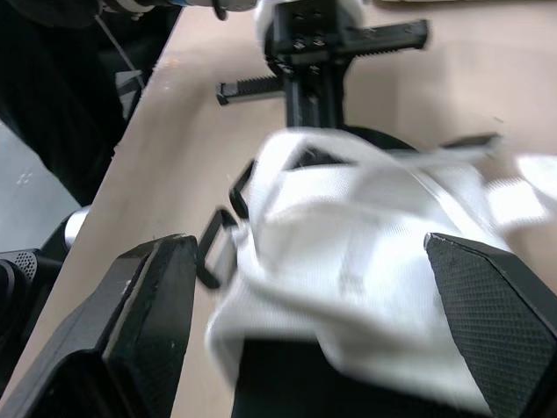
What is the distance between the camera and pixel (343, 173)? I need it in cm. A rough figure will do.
13 cm
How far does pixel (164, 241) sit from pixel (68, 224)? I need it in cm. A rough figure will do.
35 cm
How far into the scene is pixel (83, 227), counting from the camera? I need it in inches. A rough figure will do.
9 in
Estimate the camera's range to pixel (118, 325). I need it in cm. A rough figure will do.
6 cm
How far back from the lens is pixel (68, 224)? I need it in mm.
374 mm
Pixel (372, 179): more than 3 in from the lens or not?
yes
